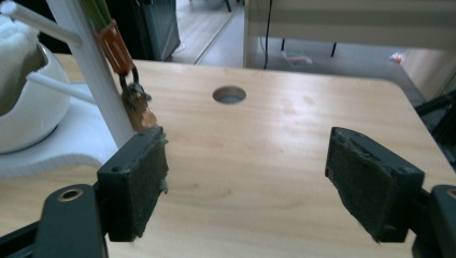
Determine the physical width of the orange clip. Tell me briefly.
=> About 1.4 centimetres across.
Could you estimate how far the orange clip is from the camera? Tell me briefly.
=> About 17.2 centimetres from the camera.
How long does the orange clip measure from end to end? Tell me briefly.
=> Approximately 3.5 centimetres.
